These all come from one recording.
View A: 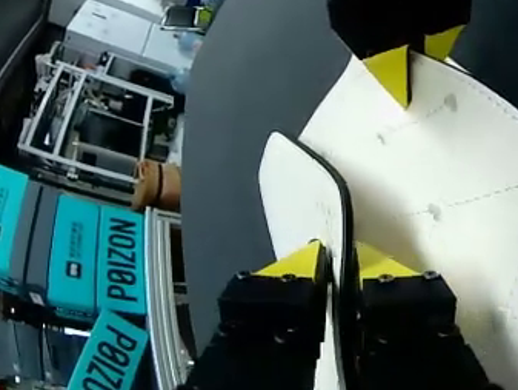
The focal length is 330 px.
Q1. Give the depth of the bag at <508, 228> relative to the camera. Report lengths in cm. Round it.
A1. About 7 centimeters from the camera.

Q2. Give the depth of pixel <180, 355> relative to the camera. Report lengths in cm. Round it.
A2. Estimated at 82 centimeters.

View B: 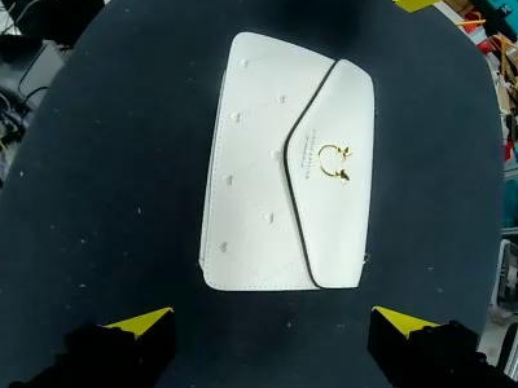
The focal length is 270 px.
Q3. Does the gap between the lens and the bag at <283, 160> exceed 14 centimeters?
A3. Yes.

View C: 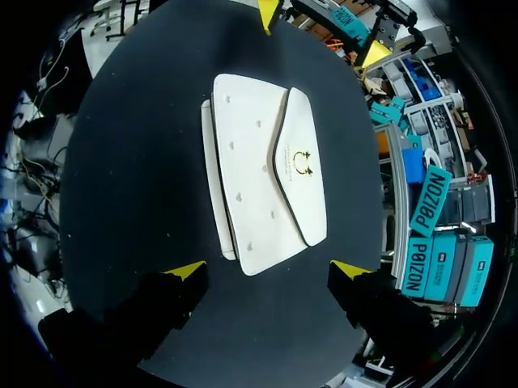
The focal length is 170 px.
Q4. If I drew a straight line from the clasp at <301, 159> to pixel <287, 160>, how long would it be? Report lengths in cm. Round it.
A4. Roughly 2 centimeters.

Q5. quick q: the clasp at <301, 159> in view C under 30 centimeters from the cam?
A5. Yes.

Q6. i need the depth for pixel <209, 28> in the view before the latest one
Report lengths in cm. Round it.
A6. That's 27 centimeters.

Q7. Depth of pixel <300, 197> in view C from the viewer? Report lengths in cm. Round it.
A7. I'd say 18 centimeters.

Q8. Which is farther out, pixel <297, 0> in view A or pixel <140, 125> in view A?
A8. Pixel <140, 125> in view A is more distant.

